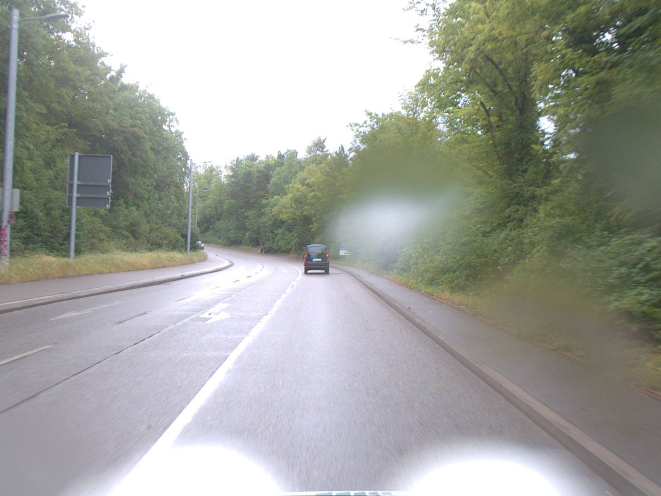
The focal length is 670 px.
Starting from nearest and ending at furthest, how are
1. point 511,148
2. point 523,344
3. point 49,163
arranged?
point 523,344 → point 511,148 → point 49,163

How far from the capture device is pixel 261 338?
37.2ft

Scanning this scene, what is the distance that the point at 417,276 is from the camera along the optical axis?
26591 mm

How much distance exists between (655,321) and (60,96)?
3735 cm

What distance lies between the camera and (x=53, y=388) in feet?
23.4

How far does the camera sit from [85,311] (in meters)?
15.7

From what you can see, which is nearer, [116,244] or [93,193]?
[93,193]

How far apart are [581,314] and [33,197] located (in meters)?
26.7

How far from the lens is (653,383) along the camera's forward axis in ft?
22.5

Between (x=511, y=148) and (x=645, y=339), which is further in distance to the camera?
(x=511, y=148)

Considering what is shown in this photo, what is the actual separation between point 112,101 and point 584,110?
47.2m

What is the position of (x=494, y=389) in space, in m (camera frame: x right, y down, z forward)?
(1.79, 1.47, 7.28)

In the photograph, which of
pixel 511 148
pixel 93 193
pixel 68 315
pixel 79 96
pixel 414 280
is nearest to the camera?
pixel 68 315

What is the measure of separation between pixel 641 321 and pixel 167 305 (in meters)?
12.2

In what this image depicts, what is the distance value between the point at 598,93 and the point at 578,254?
3857 millimetres

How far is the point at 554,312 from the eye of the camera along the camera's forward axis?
10744 millimetres

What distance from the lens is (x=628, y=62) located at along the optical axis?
8883 mm

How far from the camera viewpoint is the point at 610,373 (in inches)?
301

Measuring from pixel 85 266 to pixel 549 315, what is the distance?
23.9 m

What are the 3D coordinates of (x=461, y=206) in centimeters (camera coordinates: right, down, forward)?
(521, -159, 2656)

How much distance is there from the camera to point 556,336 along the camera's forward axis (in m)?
10.1

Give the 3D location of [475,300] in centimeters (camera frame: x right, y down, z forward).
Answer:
(353, 122, 1624)
